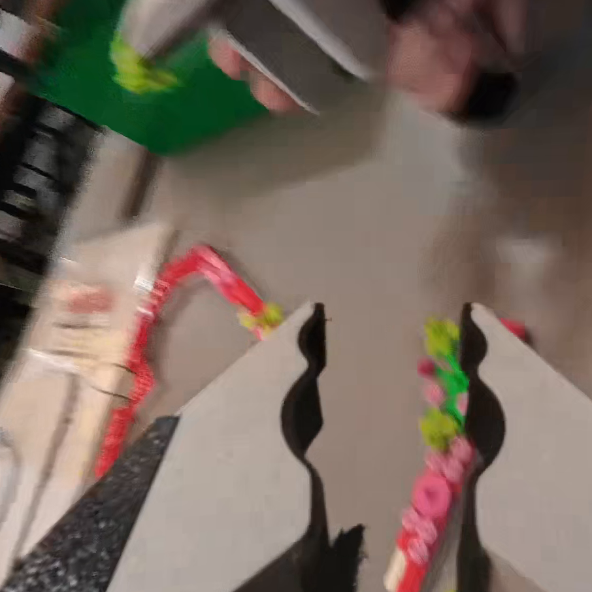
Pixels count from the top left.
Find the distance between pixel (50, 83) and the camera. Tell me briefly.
Relative to the camera, pixel (50, 83) sits at a depth of 49cm.
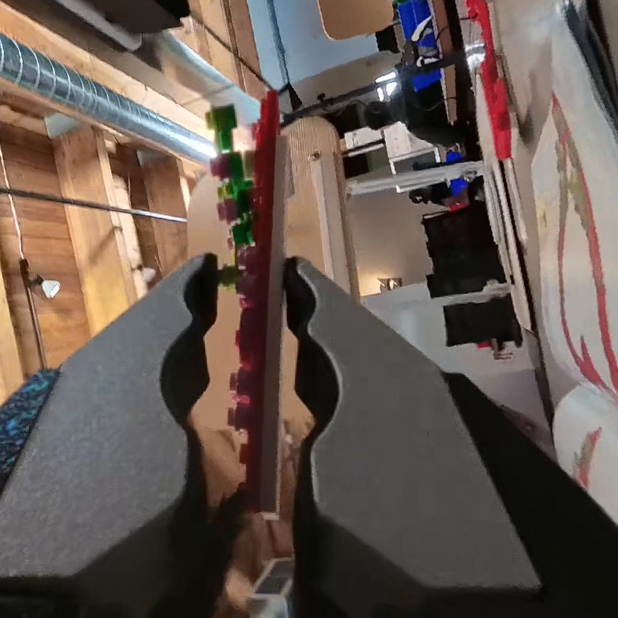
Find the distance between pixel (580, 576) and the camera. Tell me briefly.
Relative to the camera, pixel (580, 576) sits at a depth of 7cm.
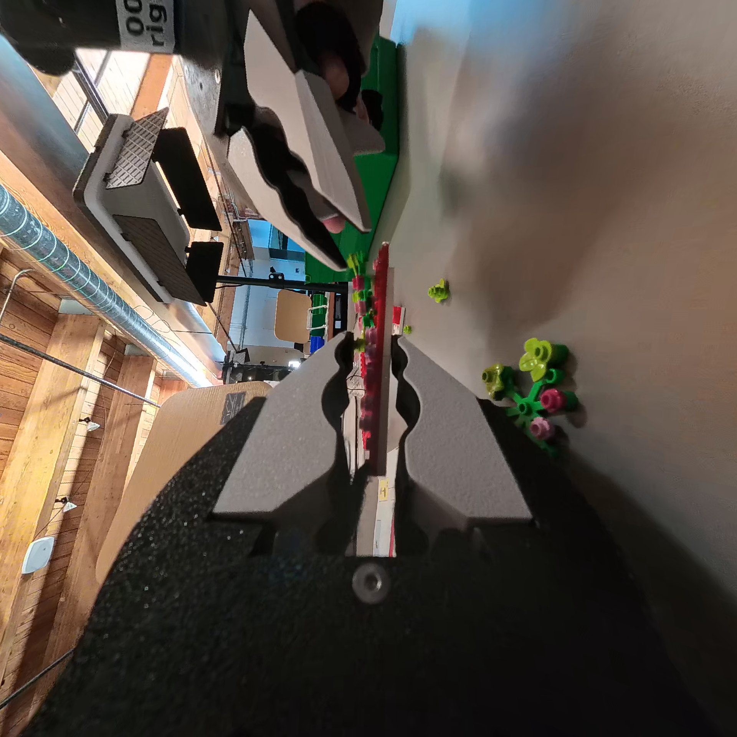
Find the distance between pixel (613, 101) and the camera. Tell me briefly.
Relative to the camera, pixel (613, 101) sits at a depth of 9cm.
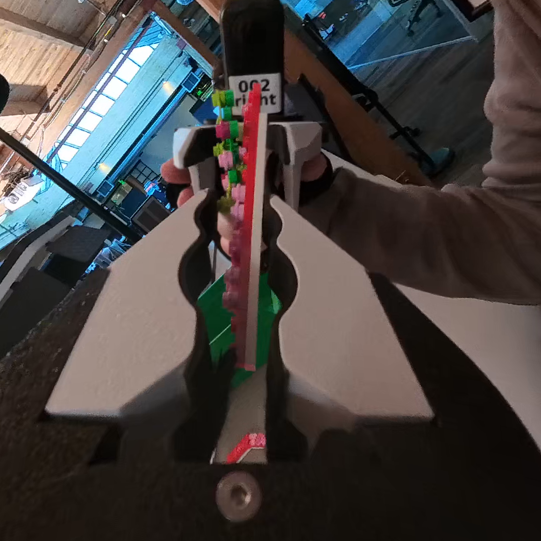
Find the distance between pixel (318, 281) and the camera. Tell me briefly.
Relative to the camera, pixel (318, 281) sits at a depth of 9cm.
